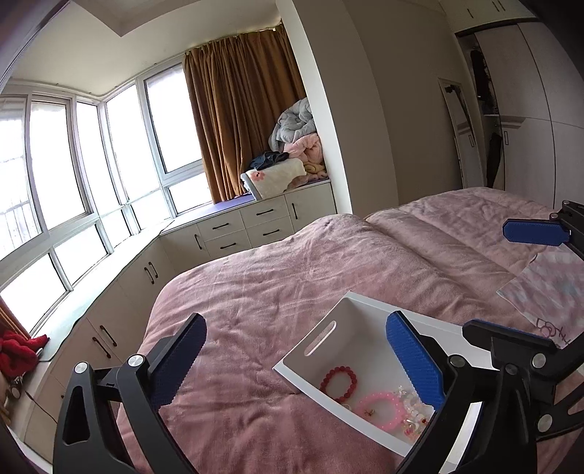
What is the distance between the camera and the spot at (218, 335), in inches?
19 inches from the camera.
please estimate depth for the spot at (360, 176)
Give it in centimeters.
I'd say 136 centimeters.
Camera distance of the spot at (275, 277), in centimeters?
65 centimeters, roughly.
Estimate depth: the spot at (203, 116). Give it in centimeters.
Depth: 167 centimeters.
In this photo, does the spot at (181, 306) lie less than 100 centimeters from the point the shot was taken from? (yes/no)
Yes.
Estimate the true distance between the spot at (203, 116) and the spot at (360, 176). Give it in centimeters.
Best guess: 151 centimeters.
